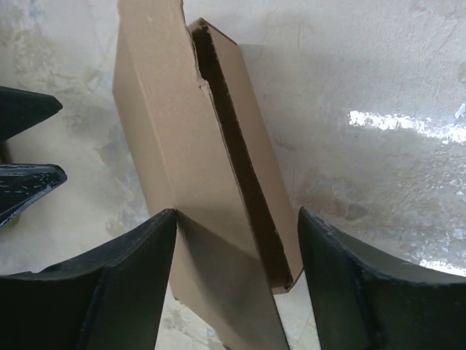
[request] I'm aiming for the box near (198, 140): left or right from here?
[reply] left
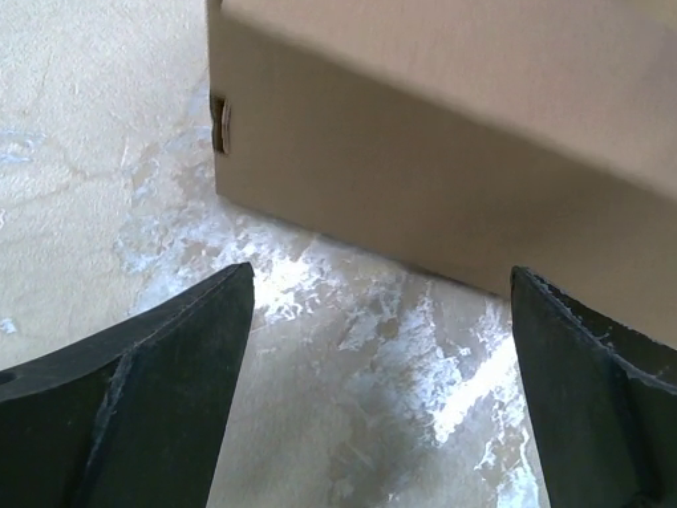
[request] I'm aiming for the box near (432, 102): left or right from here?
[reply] right
